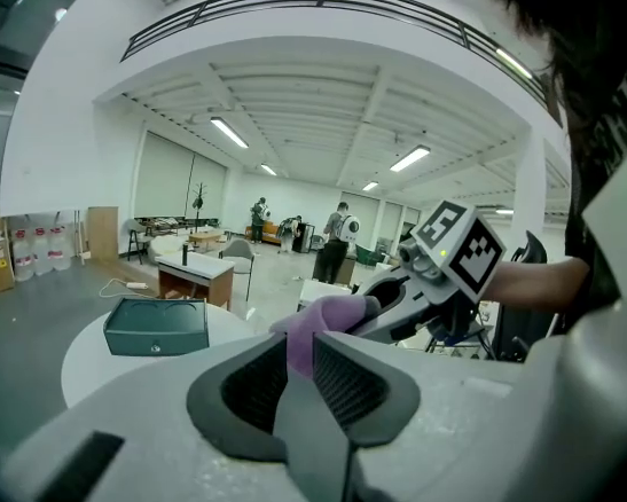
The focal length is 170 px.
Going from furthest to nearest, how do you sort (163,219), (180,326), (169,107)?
(163,219) > (169,107) > (180,326)

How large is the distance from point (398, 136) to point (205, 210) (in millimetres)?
5056

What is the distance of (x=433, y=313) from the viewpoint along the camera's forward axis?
0.527 feet

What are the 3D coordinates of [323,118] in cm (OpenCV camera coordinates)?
(19.1, -207.4, 233.0)

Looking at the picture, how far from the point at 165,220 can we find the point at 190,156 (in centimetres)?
195.8

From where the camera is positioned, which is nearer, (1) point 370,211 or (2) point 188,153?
(2) point 188,153

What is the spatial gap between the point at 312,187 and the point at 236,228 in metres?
2.602

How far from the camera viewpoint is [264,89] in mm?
1726

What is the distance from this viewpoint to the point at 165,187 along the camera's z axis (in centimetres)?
308.9

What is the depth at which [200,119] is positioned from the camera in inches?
99.59

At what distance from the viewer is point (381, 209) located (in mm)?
5012

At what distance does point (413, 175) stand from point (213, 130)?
15.950ft

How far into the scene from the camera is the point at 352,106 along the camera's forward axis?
1878mm

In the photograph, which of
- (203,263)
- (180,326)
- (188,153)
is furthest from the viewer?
(188,153)

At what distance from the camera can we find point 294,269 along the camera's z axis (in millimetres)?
4111

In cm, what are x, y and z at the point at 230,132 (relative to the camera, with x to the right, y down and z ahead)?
(-139.5, -206.1, 244.6)

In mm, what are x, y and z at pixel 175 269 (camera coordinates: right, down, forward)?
(-1124, 160, 1178)

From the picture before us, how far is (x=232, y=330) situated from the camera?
0.448 meters

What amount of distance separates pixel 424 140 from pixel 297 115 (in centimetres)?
201.3

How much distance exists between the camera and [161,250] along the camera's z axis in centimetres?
250.1

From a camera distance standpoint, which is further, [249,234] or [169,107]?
[249,234]

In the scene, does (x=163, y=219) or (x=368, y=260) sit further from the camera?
(x=368, y=260)

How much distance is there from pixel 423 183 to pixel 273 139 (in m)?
3.679
